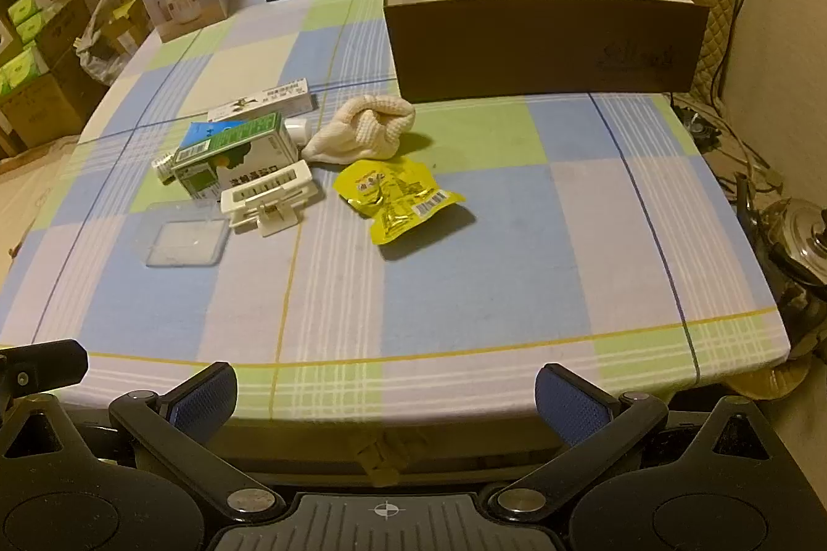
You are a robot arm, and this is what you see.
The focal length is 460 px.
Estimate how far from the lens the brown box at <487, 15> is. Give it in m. Approximately 0.385 m.
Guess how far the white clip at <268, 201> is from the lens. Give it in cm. 38.6 cm or so.
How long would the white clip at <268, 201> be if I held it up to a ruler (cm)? 8.5 cm.
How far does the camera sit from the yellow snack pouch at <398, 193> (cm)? I'd say 37.5 cm.
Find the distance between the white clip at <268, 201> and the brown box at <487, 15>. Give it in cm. Best guess: 26.6 cm.
